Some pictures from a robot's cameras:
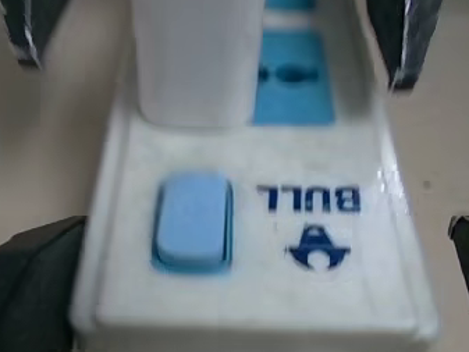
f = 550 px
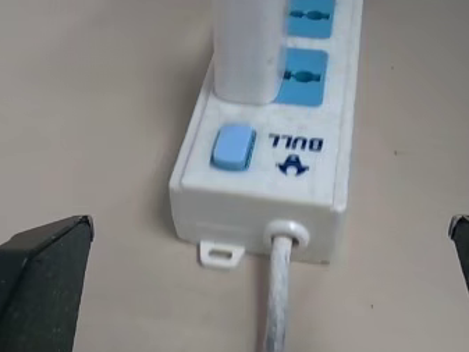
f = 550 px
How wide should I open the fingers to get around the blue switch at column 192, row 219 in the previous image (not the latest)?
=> 1.2 cm
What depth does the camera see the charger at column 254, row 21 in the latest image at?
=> 16.5 cm
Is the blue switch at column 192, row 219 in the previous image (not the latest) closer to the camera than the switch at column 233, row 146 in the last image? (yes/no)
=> yes
